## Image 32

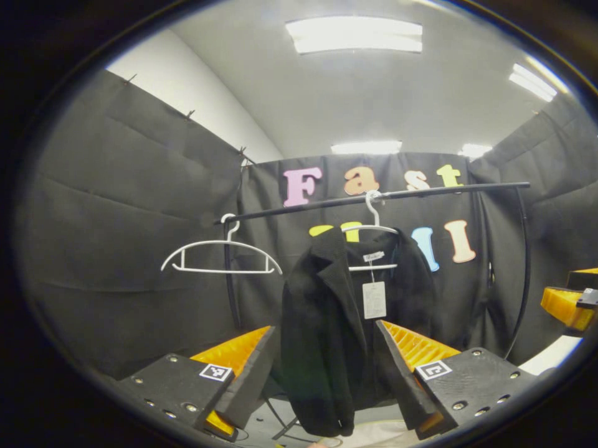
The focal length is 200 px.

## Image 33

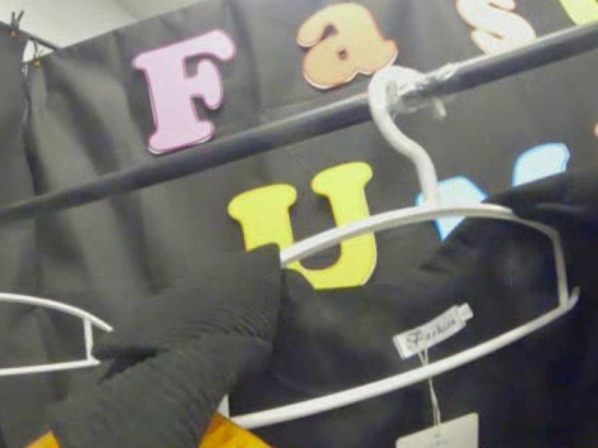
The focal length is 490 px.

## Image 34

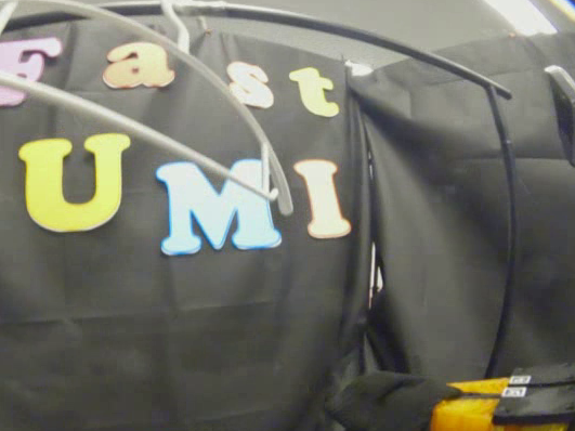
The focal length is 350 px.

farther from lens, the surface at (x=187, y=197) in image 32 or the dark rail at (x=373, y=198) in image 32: The surface at (x=187, y=197) in image 32.
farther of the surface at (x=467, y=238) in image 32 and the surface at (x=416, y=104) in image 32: The surface at (x=416, y=104) in image 32.
